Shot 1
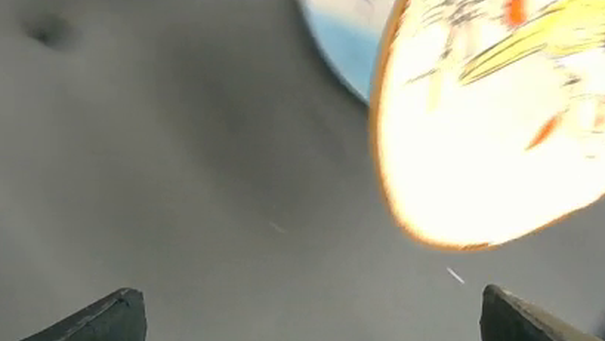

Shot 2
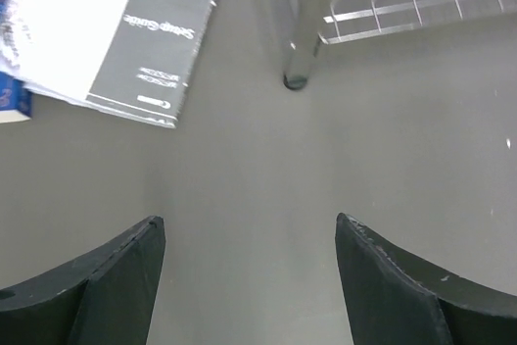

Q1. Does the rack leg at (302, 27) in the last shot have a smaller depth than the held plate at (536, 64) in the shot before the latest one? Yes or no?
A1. No

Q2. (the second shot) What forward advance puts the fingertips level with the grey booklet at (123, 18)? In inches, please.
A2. 11.2

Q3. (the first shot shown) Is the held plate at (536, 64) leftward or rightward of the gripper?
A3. right

